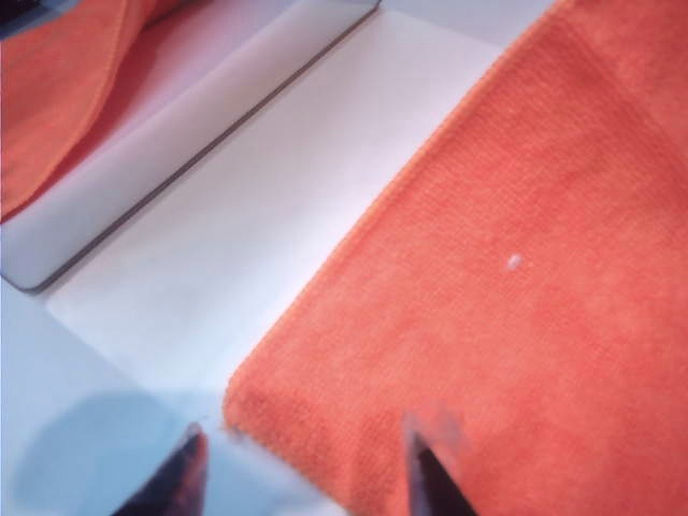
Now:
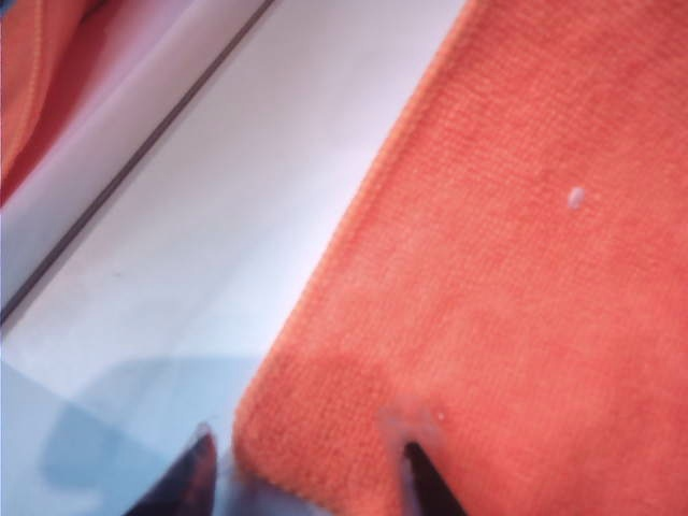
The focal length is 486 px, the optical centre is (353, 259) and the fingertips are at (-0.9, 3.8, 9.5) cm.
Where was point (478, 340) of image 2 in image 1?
[424, 356]
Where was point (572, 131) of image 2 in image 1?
[518, 213]
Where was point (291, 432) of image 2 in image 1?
[270, 402]
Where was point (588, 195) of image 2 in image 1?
[523, 262]
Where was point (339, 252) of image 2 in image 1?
[330, 271]
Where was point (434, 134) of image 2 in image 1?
[416, 197]
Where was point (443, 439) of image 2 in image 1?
[387, 426]
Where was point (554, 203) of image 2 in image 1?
[496, 263]
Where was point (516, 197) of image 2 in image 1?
[469, 254]
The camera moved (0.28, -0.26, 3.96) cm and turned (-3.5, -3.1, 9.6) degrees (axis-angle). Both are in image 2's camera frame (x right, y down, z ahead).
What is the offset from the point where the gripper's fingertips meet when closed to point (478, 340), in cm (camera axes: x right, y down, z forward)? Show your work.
In image 1: (424, 356)
Lens distortion: small
Without the rotation = (424, 356) rotated by (3.5, 3.1, -9.6) degrees = (463, 311)
Shift in y = 311 - 340 = -29 px
Pixels from centre = 311 - 259 = 52 px
Depth = (focal length × move down - pixels from centre × move ahead) / shift = (486 × (-0.26) - 52 × 3.96) / (-29) = (-126.36 - 205.92) / (-29) = -332.28 / (-29) = 11.5 cm
Right of the camera = (x - centre x) × depth / focal length = (478 - 353) × 11.5 / 486 = 3.0 cm
Down from the camera = (y - centre y) × depth / focal length = (340 - 259) × 11.5 / 486 = 1.9 cm
From the fingertips = (right, down, depth) - fingertips = (3.0, 1.9, 11.5) - (-0.9, 3.8, 9.5) = (3.9, -1.9, 2.0) cm
Between the fingers? no
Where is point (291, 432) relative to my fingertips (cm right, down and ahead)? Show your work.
In image 1: (270, 402)
Lens distortion: small
Without the rotation = (270, 402) rotated by (3.5, 3.1, -9.6) degrees = (320, 379)
Shift in y = 379 - 432 = -53 px
Pixels from centre = 379 - 259 = 120 px
Depth = (focal length × move down - pixels from centre × move ahead) / shift = (486 × (-0.26) - 120 × 3.96) / (-53) = (-126.36 - 475.2) / (-53) = -601.56 / (-53) = 11.4 cm
Right of the camera = (x - centre x) × depth / focal length = (291 - 353) × 11.4 / 486 = -1.5 cm
Down from the camera = (y - centre y) × depth / focal length = (432 - 259) × 11.4 / 486 = 4.1 cm
From the fingertips = (right, down, depth) - fingertips = (-1.5, 4.1, 11.4) - (-0.9, 3.8, 9.5) = (-0.6, 0.3, 1.9) cm
Between the fingers? maybe
